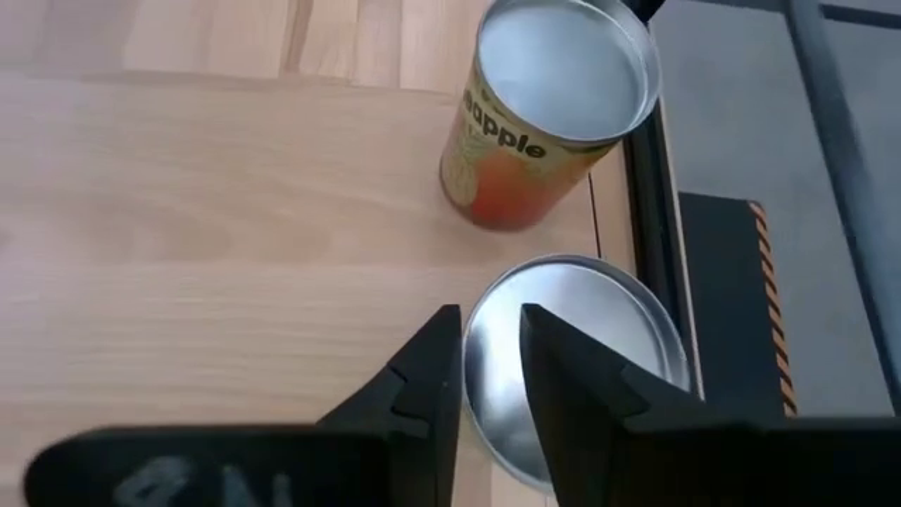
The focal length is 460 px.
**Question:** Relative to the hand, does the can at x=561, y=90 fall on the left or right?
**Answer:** The answer is right.

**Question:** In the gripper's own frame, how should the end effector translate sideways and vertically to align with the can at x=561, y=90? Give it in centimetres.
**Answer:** It's 2.8 cm right and 5.2 cm up in the gripper's frame.

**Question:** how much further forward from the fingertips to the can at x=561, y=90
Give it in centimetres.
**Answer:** Around 7.7 cm to go.

